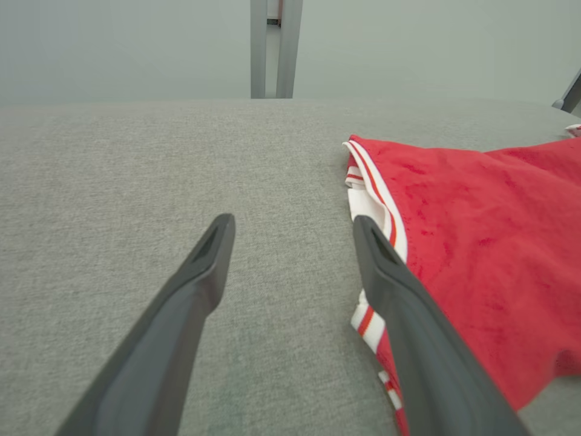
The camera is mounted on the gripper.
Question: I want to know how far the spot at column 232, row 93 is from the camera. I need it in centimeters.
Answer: 63.3cm

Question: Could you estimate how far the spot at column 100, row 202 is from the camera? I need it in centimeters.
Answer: 18.9cm

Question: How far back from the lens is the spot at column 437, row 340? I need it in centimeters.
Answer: 6.4cm

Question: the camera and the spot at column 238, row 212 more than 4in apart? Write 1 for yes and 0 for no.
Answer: 1

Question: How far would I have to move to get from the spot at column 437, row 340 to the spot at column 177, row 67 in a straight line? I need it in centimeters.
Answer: 65.2cm

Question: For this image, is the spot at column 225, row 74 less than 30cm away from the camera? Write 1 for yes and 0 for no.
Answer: 0

